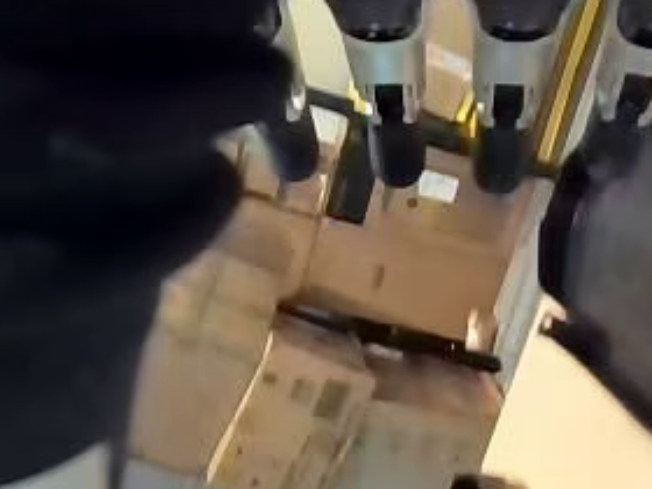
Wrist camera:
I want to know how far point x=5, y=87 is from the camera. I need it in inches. The depth is 2.8 in.
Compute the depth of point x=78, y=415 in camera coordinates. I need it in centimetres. It's roughly 11.7 cm from the lens.
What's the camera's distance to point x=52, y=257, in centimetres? Estimated at 8.0 cm.
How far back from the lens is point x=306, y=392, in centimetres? 161.1 cm, roughly.
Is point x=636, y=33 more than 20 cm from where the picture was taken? no
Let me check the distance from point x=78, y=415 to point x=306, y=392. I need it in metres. Somewhere around 1.525 m.
